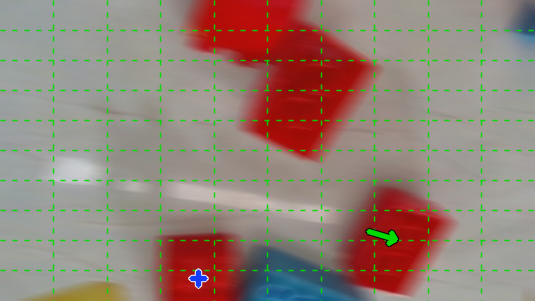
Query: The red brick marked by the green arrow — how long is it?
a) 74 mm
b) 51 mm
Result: b
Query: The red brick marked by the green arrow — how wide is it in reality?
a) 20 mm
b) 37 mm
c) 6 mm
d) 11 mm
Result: b
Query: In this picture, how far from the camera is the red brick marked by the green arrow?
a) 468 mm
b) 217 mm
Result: b
